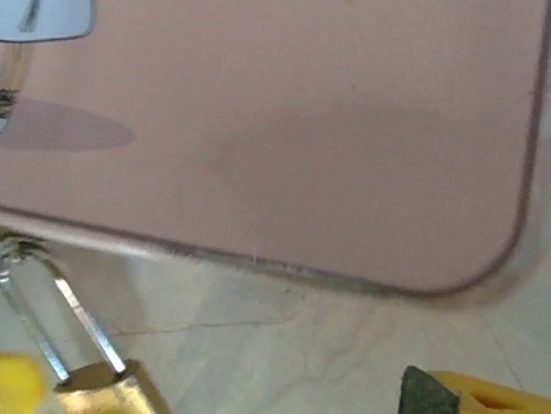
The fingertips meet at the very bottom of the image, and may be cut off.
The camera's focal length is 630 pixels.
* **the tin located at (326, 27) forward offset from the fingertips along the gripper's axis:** 4.5 cm.
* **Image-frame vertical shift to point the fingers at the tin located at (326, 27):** Up.
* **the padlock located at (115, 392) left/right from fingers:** 2.4 cm left.
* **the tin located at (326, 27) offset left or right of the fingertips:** 2.3 cm right.
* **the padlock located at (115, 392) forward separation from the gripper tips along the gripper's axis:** 7.1 cm.
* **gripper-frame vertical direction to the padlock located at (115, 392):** Down.
